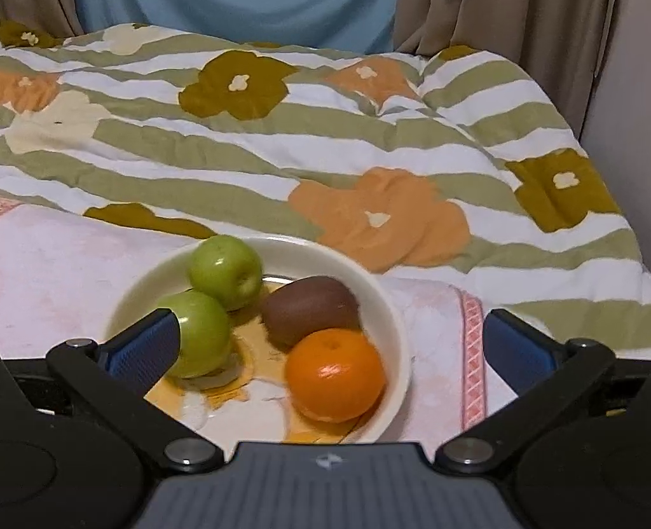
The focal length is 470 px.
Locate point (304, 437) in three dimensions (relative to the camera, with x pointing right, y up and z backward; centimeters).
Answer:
(-1.2, -10.5, -27.3)

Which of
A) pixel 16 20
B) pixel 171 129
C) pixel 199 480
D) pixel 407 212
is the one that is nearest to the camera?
pixel 199 480

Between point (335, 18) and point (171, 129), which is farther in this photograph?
point (335, 18)

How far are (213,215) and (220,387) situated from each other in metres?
0.445

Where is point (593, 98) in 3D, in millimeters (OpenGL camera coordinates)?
(809, 472, -1196)

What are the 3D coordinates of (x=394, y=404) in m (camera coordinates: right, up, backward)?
(0.039, -0.082, -0.264)

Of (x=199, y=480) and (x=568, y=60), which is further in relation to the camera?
(x=568, y=60)

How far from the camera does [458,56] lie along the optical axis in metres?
1.064

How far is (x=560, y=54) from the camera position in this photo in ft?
3.851

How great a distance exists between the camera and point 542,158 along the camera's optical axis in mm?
849

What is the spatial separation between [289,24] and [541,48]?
2.612ft

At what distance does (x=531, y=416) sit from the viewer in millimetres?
68

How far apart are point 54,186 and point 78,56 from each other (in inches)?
24.05

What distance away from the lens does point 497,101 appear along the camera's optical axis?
95.2 cm

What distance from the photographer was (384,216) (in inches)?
28.29

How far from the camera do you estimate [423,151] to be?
31.83 inches

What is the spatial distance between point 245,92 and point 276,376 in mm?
758

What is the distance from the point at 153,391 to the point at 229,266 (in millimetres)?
99

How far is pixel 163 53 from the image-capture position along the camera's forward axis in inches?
41.93

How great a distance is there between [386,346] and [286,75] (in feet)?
2.540

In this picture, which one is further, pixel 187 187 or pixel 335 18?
pixel 335 18

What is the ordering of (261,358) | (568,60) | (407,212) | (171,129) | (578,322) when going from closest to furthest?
(261,358) → (578,322) → (407,212) → (171,129) → (568,60)

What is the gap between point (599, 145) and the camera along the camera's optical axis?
46.19 inches
